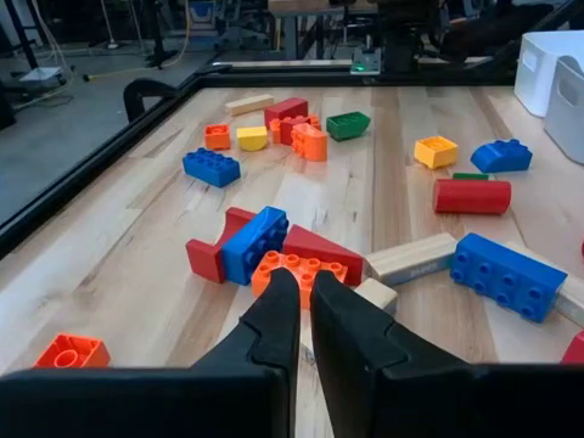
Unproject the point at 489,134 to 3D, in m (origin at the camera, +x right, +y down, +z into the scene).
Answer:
(0.239, -0.103, 0.494)

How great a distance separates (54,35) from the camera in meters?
4.29

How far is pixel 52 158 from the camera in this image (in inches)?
97.31

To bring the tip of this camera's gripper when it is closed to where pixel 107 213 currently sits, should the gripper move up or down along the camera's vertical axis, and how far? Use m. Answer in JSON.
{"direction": "up", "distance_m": 0.026}

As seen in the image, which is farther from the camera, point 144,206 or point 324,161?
point 324,161

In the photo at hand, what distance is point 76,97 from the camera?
3.40 metres

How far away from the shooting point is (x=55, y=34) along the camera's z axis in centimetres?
428.5

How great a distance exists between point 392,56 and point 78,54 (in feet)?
15.78

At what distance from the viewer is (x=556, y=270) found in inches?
10.36

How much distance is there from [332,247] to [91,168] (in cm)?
32.5

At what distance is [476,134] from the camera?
495 mm

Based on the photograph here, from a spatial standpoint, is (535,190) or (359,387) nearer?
(359,387)

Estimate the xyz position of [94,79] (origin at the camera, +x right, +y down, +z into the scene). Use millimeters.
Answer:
(-1961, -1382, 3768)

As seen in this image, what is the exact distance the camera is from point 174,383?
34mm

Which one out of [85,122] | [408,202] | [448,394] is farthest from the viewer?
[85,122]

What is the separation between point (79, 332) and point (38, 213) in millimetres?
176

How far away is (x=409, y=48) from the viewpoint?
0.66 m

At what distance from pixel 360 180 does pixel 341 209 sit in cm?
5.6

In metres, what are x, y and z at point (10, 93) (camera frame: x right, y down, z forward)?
(-2.589, -1.160, 3.428)

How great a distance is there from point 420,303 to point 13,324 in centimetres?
30.2

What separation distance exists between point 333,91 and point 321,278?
593mm

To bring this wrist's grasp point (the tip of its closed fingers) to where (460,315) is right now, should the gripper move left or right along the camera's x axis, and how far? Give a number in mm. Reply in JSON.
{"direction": "right", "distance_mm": 112}

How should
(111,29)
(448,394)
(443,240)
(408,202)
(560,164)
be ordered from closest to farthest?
(448,394), (443,240), (408,202), (560,164), (111,29)

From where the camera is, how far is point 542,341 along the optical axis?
259 mm

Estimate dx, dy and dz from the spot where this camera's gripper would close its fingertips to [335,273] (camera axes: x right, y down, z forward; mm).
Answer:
(28, 18, 173)

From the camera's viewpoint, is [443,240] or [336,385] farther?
[443,240]

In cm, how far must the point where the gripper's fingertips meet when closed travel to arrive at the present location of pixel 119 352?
20.5
